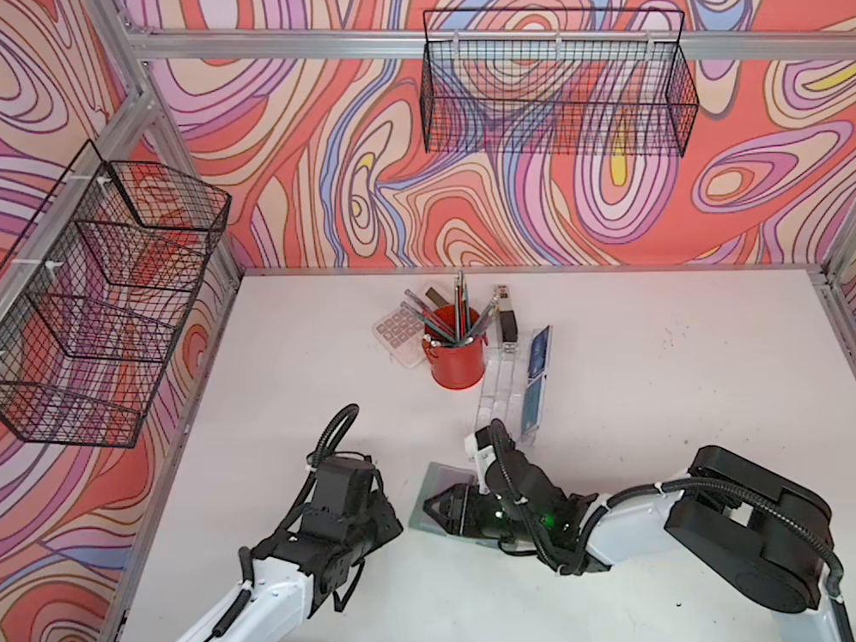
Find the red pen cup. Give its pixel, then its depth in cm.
(454, 347), 100.6 cm
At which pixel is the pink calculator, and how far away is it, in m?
(401, 330), 1.122 m
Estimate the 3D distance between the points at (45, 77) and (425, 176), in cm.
54.8
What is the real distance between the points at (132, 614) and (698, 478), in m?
0.757
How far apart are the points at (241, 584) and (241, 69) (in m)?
0.769
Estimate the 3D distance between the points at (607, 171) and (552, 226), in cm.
15.4
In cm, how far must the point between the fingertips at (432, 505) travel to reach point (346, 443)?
18.3
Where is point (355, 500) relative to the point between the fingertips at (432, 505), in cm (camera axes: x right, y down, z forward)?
-6.0, -6.0, -19.5
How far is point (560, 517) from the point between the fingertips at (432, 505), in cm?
22.2
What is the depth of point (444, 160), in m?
1.108
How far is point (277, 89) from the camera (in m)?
0.993
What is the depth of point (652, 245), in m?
1.252
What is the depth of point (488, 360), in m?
1.100
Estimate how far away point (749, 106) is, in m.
1.041
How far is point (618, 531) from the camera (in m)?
0.644
